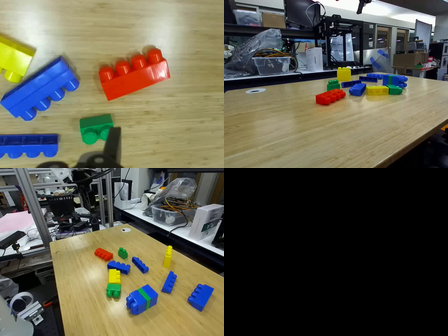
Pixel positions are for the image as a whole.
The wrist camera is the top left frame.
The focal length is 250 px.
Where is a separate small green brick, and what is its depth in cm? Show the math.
Location: (95, 122)
Edges: (80, 132), (113, 126)
Apparent span = √((113 − 80)² + (132 − 126)²) = 34 px
Actual span ≈ 6.2 cm
Distance from the camera = focal length × actual span ÷ apparent span = 250 × 6.2 ÷ 34 = 45.6 cm
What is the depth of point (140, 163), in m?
0.606
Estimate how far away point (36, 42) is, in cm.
42.0
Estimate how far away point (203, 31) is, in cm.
49.3
